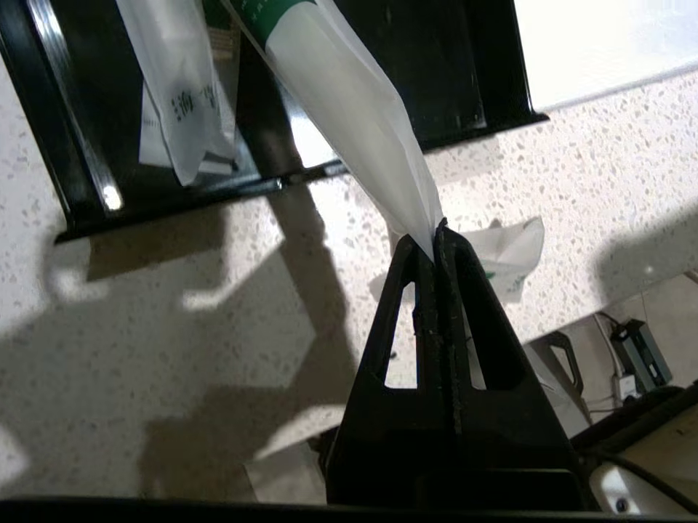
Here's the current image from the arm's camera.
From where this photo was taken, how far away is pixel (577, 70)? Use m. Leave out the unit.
0.274
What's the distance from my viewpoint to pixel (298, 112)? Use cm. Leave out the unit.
23.4
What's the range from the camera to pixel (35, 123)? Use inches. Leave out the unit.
7.3
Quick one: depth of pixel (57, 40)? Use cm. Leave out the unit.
21.2
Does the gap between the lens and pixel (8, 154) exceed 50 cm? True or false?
False.
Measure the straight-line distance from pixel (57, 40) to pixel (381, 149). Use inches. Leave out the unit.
6.7
